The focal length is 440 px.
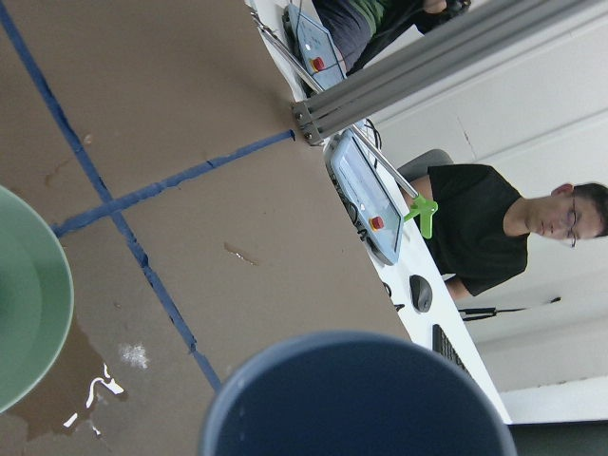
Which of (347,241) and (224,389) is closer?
(224,389)

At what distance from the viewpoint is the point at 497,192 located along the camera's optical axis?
1488mm

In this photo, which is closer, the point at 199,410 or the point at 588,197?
the point at 199,410

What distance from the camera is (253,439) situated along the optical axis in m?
0.183

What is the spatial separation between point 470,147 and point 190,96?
87.77 inches

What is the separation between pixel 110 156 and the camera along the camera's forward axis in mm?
343

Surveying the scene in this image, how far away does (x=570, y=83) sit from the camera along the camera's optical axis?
2153mm

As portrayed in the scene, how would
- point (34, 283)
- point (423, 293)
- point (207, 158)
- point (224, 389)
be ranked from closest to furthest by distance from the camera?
point (224, 389)
point (34, 283)
point (207, 158)
point (423, 293)

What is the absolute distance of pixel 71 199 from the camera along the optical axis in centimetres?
30.3

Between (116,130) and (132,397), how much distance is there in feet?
0.677

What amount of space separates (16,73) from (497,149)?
2436 mm

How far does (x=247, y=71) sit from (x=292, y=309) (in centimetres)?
31.6

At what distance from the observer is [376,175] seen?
111.9cm

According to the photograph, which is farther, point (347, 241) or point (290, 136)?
point (347, 241)

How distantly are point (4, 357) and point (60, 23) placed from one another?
26.2 cm

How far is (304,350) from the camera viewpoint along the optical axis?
19.5 cm

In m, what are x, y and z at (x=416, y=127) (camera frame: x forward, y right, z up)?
(2.461, 0.624, 0.553)

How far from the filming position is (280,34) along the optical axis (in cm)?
97.8

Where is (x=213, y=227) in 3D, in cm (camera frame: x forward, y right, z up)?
(41.6, -8.7, -0.1)

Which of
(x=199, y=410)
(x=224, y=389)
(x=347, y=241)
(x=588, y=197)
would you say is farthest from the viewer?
(x=588, y=197)

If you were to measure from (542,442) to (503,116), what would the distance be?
1.887 meters

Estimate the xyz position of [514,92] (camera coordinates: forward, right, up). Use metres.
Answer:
(2.246, 1.071, 0.686)

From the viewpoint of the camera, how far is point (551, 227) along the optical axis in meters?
1.395
